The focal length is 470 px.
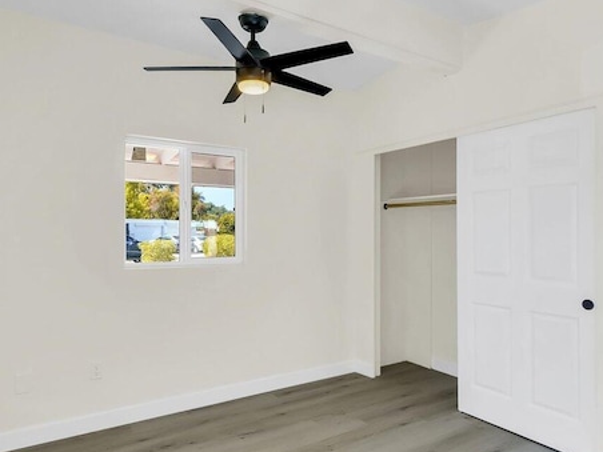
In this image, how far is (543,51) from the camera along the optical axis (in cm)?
299

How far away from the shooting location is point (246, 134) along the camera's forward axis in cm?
400

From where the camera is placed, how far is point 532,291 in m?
3.11

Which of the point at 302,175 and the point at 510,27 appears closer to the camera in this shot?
the point at 510,27

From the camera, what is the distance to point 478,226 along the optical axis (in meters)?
3.47

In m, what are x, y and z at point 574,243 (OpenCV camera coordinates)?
(1.66, 0.11, 2.89)

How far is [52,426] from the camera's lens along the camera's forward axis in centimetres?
312

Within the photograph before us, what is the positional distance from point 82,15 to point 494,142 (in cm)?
291

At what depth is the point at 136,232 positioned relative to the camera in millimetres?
3561

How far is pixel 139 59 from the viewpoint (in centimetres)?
349

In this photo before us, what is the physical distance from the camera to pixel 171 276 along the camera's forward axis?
362 centimetres

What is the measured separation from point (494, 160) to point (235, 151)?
2.03m

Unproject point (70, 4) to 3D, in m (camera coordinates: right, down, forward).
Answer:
(-1.45, -1.39, 2.97)

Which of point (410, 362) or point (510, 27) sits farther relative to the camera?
point (410, 362)

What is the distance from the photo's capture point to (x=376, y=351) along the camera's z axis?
4.51 m

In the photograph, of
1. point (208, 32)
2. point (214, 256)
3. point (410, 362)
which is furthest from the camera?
point (410, 362)

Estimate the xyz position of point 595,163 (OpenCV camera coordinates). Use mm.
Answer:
(1701, -362, 2748)

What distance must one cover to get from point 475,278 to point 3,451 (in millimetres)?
3375

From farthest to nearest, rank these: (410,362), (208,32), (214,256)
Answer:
(410,362), (214,256), (208,32)

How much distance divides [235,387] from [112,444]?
3.57 ft

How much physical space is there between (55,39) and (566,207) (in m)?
3.48

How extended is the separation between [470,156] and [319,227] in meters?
1.53
